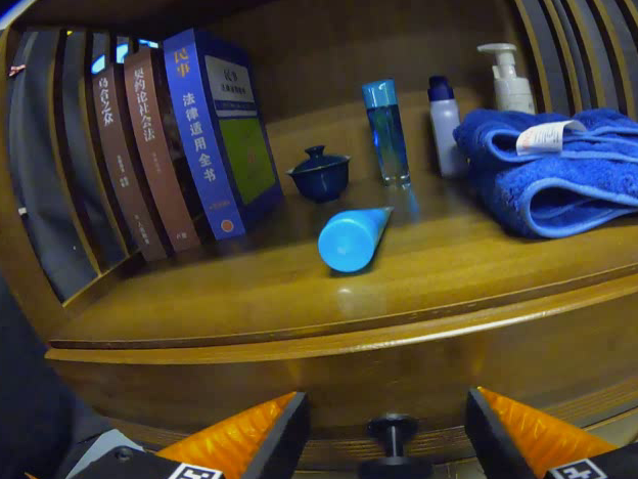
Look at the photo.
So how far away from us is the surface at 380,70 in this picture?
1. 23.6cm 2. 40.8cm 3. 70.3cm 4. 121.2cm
2. 40.8cm
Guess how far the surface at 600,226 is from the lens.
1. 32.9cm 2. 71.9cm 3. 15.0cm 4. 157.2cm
3. 15.0cm
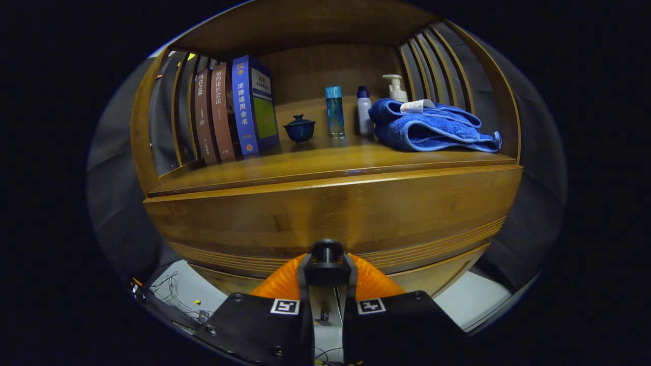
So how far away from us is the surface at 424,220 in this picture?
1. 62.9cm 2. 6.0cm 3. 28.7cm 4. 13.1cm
4. 13.1cm
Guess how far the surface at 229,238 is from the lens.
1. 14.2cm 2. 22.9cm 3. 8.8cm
1. 14.2cm
